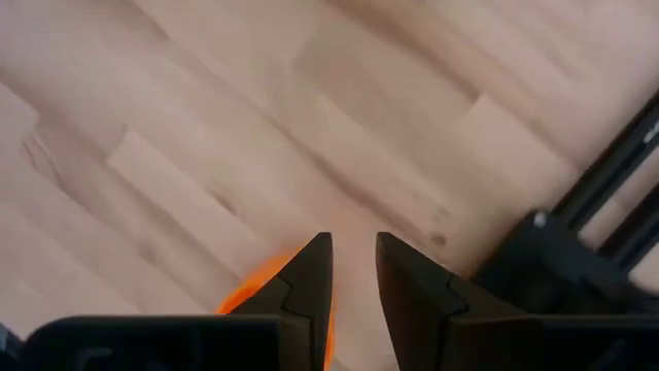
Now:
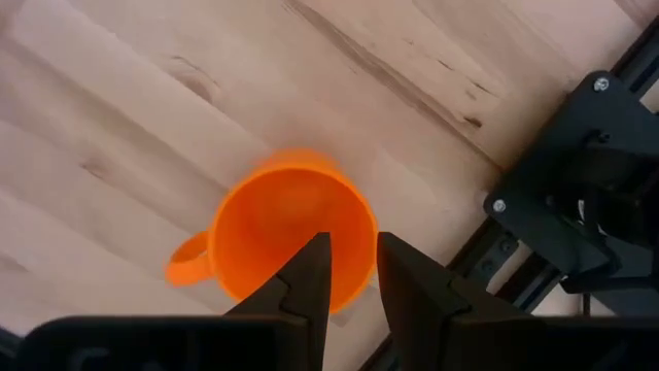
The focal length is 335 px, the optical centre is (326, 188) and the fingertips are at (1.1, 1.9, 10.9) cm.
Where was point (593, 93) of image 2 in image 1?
[534, 227]
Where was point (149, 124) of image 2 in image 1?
[191, 227]
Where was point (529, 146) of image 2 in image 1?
[483, 265]
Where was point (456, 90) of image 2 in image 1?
[425, 215]
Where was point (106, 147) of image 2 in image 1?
[159, 243]
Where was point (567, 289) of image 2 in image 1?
out of view
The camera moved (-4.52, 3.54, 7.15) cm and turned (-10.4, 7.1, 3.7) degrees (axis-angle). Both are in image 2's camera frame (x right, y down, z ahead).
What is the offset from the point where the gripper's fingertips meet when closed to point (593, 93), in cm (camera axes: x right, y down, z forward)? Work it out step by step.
In image 1: (534, 227)
Lens distortion: small
With the camera's turn undone = (534, 227) rotated by (10.4, -7.1, -3.7) degrees = (480, 154)
Disparity in x = 480 − 593 = -113 px
Pixels from centre = 480 − 326 = 154 px
Depth = (focal length × move right − pixels from centre × move ahead) ÷ disparity = (335 × (-4.52) − 154 × 7.15) ÷ (-113) = (-1514.2 − 1101.1) ÷ (-113) = -2615.3 ÷ (-113) = 23.1 cm
Right of the camera ≈ 18.7 cm
Down from the camera ≈ -6.7 cm
From the fingertips = (right, down, depth) − fingertips = (18.7, -6.7, 23.1) − (1.1, 1.9, 10.9) = (17.6, -8.6, 12.2) cm
Between the fingers? no
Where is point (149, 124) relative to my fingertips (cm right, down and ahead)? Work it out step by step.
In image 1: (191, 227)
Lens distortion: small
With the camera's turn undone = (191, 227) rotated by (10.4, -7.1, -3.7) degrees = (142, 177)
Disparity in y = 177 − 124 = 53 px
Pixels from centre = 177 − 188 = -11 px
Depth = (focal length × move down − pixels from centre × move ahead) ÷ disparity = (335 × 3.54 − (-11) × 7.15) ÷ 53 = (1185.9 − (-78.65)) ÷ 53 = 1264.55 ÷ 53 = 23.9 cm
Right of the camera ≈ -12.7 cm
Down from the camera ≈ -4.7 cm
From the fingertips = (right, down, depth) − fingertips = (-12.7, -4.7, 23.9) − (1.1, 1.9, 10.9) = (-13.8, -6.6, 13.0) cm
Between the fingers? no
